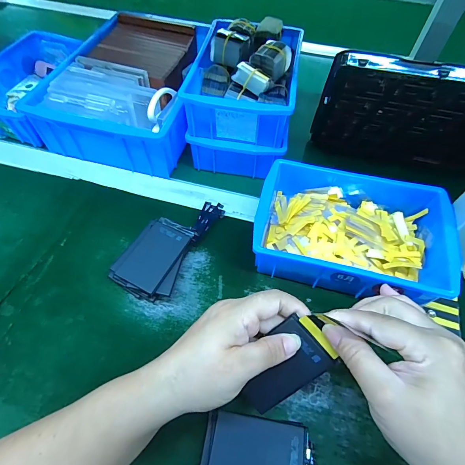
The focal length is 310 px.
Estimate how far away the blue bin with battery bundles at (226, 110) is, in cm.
41.0
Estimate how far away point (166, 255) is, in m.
0.345
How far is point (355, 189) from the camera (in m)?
0.325
